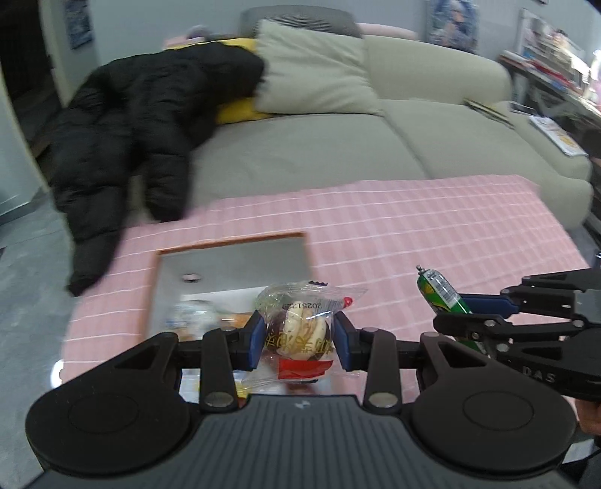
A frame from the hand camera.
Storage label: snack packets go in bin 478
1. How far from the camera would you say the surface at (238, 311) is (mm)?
approx. 416 millimeters
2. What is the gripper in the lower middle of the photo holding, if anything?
It is holding a clear plastic packet with a pale food item and a red patch on it.
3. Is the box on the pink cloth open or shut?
The box is open.
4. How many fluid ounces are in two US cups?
Two US cups hold 16 US fluid ounces.
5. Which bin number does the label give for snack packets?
Bin 478
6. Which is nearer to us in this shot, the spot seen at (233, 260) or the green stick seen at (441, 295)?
the green stick
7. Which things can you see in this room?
I can see a sofa, a pillow, a black puffy jacket, a pink checked cloth, an open box, a wrapped snack and a second gripper with a green item.
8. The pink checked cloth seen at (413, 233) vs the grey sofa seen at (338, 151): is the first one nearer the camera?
yep
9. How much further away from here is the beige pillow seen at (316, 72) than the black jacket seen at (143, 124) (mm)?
approx. 277 millimeters
